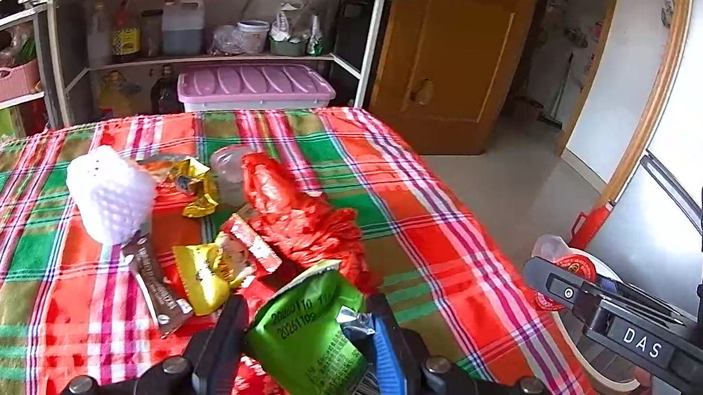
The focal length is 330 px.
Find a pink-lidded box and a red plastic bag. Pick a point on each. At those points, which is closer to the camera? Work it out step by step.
Pink-lidded box: at (209, 87), depth ≈ 96.9 cm
Red plastic bag: at (310, 232), depth ≈ 20.4 cm
Depths: 20.4 < 96.9
Closer: red plastic bag
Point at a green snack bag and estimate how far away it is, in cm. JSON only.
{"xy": [296, 337], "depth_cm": 9.6}
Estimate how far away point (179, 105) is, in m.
1.129
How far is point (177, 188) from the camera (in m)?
0.275
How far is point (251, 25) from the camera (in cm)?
105.4
